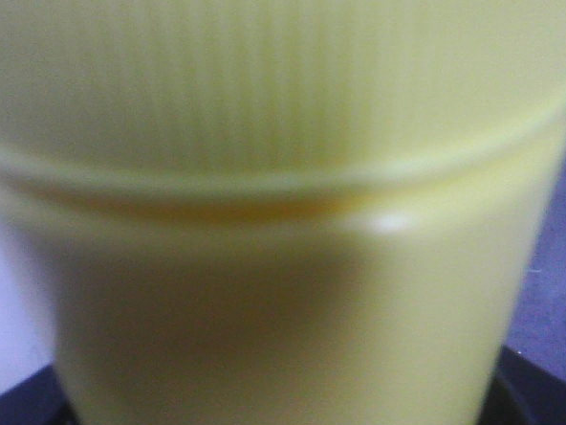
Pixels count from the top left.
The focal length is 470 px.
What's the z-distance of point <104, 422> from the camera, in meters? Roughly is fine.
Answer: ~0.07 meters
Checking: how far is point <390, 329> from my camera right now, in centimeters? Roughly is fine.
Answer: ~8 centimeters
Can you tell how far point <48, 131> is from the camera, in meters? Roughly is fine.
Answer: ~0.12 meters
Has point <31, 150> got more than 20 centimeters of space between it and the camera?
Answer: no
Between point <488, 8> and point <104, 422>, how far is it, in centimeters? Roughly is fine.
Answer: ~19 centimeters
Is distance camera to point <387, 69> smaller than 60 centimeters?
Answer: yes
